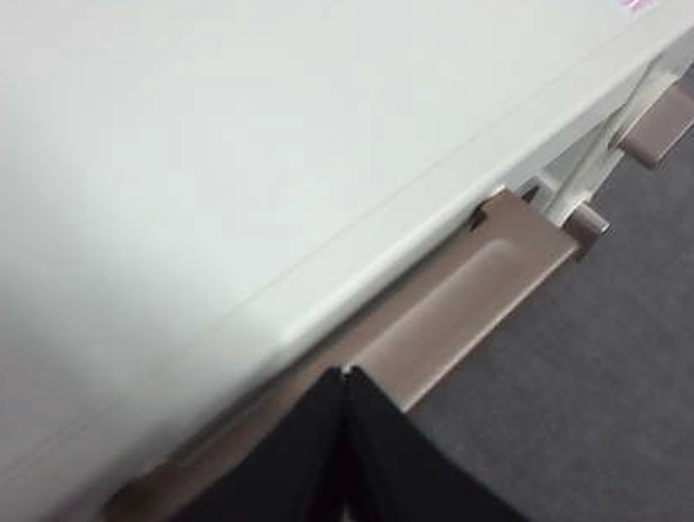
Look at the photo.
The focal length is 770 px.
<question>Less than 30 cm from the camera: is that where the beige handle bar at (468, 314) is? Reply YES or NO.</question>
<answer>YES.</answer>
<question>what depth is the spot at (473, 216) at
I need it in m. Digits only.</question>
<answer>0.210</answer>
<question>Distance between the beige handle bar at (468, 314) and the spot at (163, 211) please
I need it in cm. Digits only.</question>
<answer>7.8</answer>
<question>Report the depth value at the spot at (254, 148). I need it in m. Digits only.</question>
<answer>0.189</answer>
